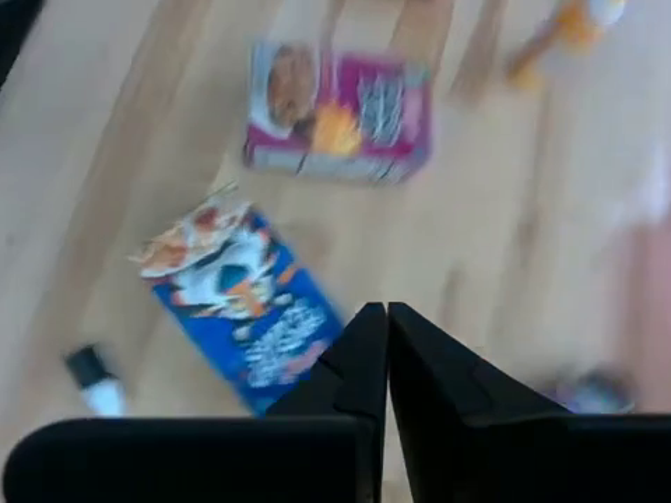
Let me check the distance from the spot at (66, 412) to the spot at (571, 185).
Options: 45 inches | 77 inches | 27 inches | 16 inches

16 inches

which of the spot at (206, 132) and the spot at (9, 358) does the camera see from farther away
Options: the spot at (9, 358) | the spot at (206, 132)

the spot at (206, 132)

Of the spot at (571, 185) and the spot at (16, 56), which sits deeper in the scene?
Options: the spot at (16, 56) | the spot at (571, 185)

the spot at (571, 185)

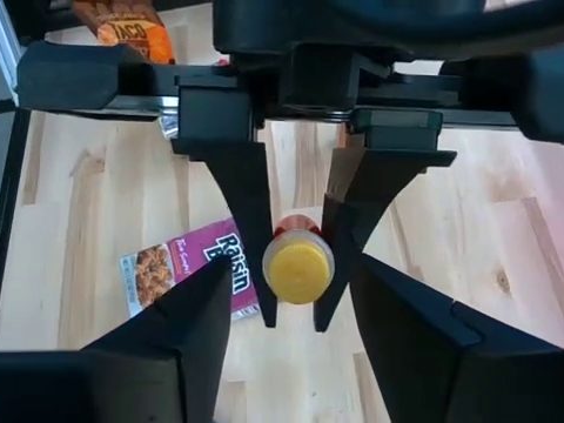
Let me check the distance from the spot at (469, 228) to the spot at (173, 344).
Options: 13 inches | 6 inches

13 inches

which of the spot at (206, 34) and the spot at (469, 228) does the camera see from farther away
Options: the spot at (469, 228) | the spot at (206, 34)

the spot at (206, 34)

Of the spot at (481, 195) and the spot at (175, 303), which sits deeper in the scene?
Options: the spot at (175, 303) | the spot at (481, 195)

the spot at (481, 195)

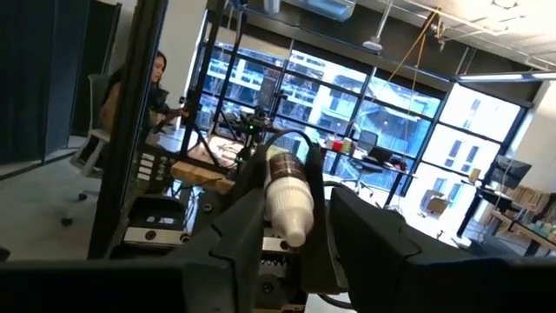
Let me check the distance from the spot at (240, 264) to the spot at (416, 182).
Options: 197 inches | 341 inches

197 inches

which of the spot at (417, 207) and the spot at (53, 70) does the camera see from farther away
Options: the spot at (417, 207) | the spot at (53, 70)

the spot at (417, 207)

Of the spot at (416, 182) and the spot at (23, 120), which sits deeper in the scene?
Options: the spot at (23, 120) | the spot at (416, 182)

the spot at (416, 182)

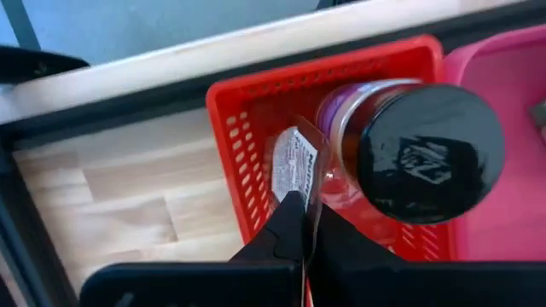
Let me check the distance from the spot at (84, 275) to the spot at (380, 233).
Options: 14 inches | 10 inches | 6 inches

10 inches

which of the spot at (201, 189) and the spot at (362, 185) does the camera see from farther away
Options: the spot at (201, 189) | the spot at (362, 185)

the spot at (201, 189)

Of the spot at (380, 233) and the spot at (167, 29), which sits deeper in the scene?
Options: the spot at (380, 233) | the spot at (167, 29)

the spot at (167, 29)

